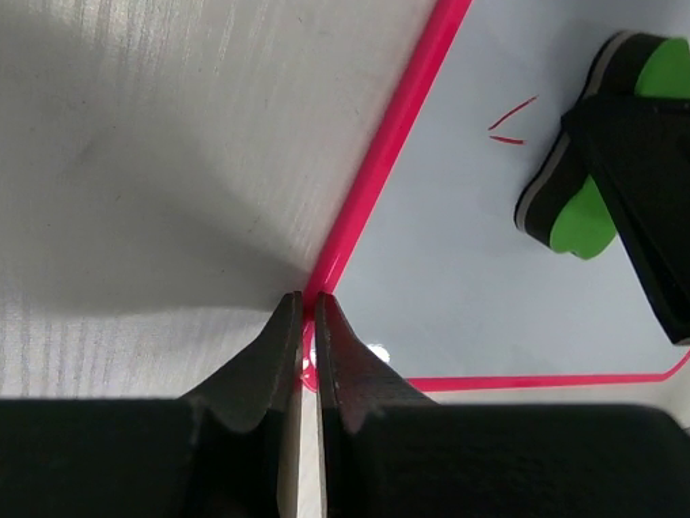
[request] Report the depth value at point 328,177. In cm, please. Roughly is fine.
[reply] 13
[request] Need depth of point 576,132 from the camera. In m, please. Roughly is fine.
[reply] 0.17
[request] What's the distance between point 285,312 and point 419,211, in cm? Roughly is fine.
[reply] 5
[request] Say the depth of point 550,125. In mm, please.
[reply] 167
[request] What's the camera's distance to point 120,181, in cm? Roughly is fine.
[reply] 10
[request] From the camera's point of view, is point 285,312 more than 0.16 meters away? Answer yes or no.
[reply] no
